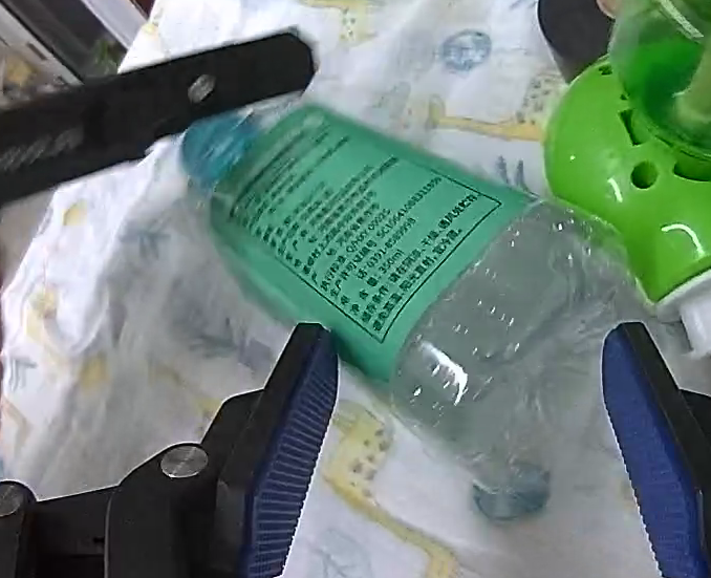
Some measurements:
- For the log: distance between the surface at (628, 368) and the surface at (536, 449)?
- Approximately 0.056 m.
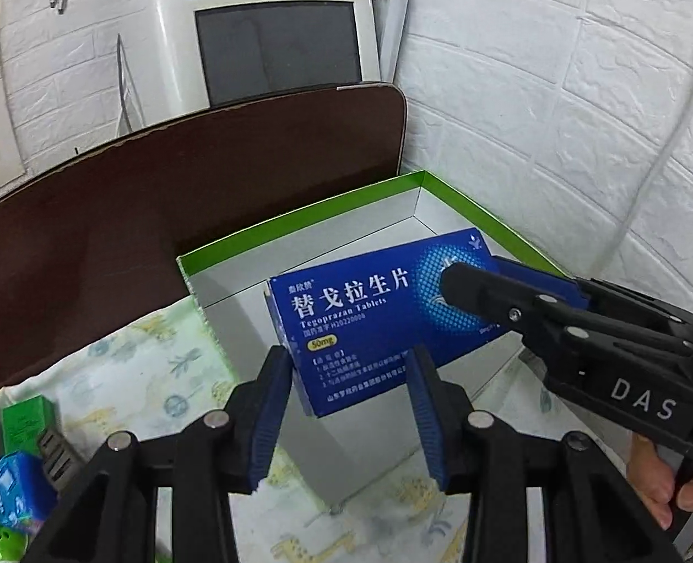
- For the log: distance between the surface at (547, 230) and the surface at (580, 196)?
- Approximately 0.049 m.
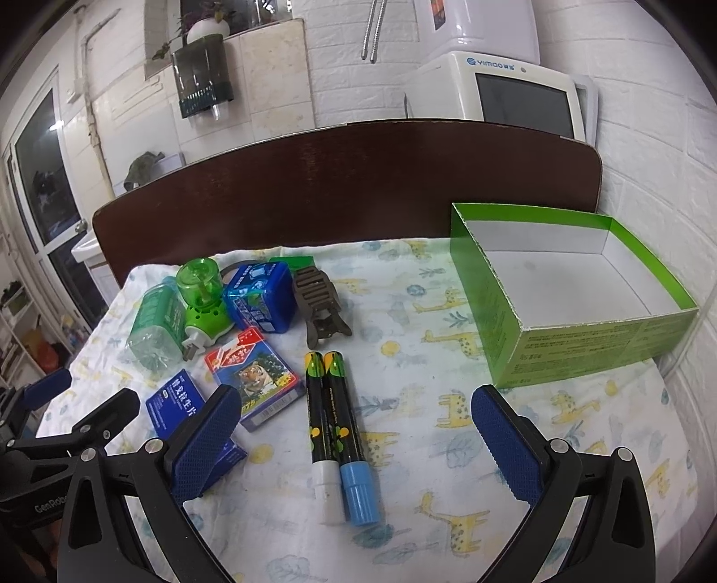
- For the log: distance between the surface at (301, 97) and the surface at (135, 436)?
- Approximately 0.846 m.
